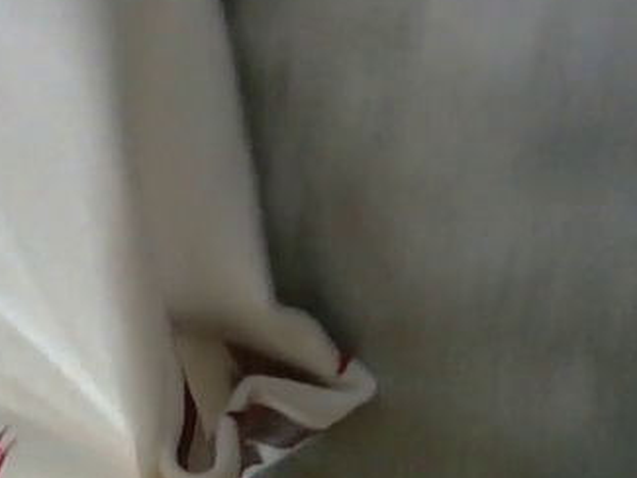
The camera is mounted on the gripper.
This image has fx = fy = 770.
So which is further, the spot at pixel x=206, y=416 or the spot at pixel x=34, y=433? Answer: spot at pixel x=34, y=433
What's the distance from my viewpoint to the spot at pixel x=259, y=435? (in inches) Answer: 3.3
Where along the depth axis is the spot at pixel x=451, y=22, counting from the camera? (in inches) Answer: 2.8
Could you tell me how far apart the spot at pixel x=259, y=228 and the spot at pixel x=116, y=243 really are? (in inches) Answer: 0.6
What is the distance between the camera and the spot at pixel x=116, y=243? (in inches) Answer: 3.2
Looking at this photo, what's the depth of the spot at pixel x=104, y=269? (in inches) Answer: 3.2
